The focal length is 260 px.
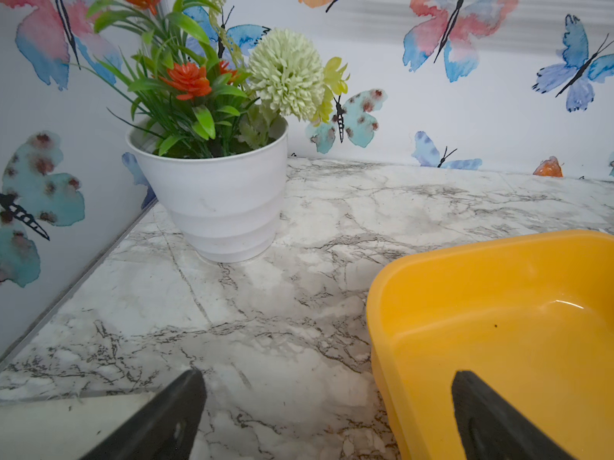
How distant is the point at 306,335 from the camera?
0.689 ft

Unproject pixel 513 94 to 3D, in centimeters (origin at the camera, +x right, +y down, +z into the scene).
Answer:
(31.1, -19.2, 36.8)

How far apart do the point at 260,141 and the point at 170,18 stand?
9.3 cm

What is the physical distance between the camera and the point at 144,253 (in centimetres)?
27.8

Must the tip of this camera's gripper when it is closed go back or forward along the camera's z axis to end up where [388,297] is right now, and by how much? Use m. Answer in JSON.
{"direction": "forward", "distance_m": 0.077}

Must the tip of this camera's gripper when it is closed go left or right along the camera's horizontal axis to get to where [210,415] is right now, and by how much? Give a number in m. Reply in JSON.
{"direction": "left", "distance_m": 0.070}

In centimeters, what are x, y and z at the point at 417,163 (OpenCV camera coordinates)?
(19.9, -11.0, 45.0)

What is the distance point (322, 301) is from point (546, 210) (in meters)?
0.356

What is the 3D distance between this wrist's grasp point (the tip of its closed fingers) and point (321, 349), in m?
0.114

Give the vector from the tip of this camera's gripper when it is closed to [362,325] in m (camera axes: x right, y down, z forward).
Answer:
(0.041, 0.024, 0.122)

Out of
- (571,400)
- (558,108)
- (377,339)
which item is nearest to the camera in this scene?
(377,339)

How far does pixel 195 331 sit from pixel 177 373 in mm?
31

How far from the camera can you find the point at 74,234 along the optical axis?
0.324 m

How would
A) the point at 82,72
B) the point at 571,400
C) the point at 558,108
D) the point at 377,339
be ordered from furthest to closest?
1. the point at 558,108
2. the point at 82,72
3. the point at 571,400
4. the point at 377,339

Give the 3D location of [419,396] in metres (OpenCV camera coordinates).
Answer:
(0.075, 0.105, 0.166)

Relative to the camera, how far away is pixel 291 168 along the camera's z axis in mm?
417

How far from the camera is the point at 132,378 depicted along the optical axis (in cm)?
19.0

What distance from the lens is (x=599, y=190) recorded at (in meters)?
0.386

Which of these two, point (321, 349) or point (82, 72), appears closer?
point (321, 349)

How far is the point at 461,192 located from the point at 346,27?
274mm

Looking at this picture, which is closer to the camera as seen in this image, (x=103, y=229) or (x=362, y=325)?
(x=362, y=325)

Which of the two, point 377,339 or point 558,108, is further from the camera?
point 558,108

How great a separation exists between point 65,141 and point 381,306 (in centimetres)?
38.3

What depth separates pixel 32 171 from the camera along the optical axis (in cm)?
28.8

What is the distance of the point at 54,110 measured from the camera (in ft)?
1.001

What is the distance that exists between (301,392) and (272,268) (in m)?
0.113

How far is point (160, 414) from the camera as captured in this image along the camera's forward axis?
76 mm
